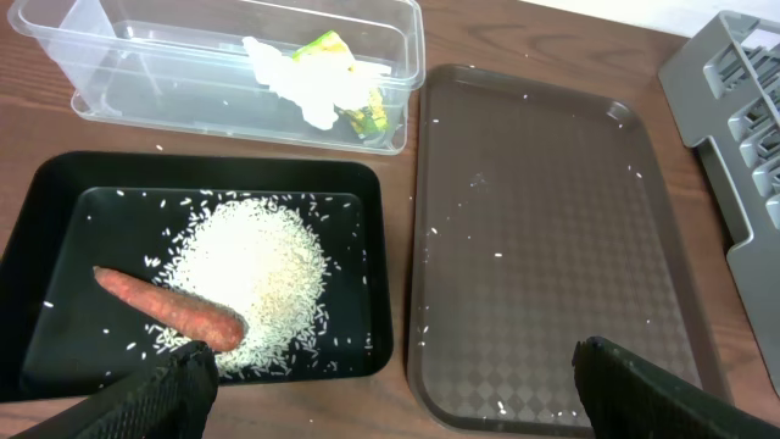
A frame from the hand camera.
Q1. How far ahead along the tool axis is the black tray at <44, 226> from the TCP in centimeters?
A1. 20.3 centimeters

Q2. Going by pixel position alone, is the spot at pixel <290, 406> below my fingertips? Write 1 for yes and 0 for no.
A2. 1

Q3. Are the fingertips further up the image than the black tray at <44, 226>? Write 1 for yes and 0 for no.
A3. 0

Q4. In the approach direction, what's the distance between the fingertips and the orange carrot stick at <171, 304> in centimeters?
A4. 16.4 centimeters

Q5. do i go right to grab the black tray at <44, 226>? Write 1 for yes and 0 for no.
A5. 0

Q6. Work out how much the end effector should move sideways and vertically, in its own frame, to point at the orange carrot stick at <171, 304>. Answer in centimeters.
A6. 16.5 centimeters to the left, 11.3 centimeters down

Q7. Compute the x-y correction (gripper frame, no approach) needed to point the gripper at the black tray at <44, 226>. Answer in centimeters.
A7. 27.5 centimeters to the left, 6.8 centimeters down

